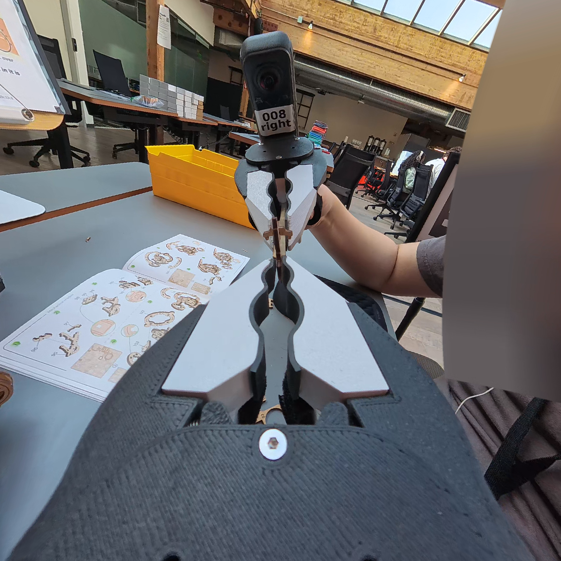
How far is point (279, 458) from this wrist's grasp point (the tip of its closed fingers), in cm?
11.5

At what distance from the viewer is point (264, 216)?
0.624ft

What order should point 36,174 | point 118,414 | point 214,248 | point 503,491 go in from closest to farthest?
1. point 118,414
2. point 503,491
3. point 214,248
4. point 36,174

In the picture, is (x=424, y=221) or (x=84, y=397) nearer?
(x=84, y=397)

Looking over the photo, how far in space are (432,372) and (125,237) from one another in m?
0.65

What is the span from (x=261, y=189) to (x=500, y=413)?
34.5cm

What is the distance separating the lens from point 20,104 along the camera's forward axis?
0.982 feet

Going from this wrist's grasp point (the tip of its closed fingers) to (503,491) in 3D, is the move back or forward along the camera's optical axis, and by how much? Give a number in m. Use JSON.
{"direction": "forward", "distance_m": 0.066}

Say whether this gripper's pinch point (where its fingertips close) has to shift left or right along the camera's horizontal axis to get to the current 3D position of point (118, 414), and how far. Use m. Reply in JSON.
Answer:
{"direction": "left", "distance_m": 0.040}

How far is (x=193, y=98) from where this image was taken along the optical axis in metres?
2.89

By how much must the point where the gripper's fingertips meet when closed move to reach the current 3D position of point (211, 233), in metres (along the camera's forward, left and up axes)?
(0.330, 0.142, 0.082)

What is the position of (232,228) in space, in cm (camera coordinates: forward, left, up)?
(53.7, 11.0, 11.9)

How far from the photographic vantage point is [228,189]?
51.5cm

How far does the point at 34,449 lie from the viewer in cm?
15.7

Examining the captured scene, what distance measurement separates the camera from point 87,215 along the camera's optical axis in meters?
0.41

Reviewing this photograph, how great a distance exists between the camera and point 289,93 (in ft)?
0.73

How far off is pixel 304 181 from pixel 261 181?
41mm

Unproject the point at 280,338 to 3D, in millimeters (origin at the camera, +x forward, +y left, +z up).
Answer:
(302, -1, -74)

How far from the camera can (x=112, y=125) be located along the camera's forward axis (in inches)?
188.05

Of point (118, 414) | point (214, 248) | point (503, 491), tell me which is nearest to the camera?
point (118, 414)

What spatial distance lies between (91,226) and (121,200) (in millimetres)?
132

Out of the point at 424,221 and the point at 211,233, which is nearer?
the point at 211,233

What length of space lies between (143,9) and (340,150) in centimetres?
497.3

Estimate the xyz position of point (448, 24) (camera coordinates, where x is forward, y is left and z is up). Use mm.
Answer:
(4866, -3476, 5282)

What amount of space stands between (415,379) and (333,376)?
0.02 metres

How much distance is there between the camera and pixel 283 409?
224 mm

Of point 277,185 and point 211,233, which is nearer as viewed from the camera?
point 277,185
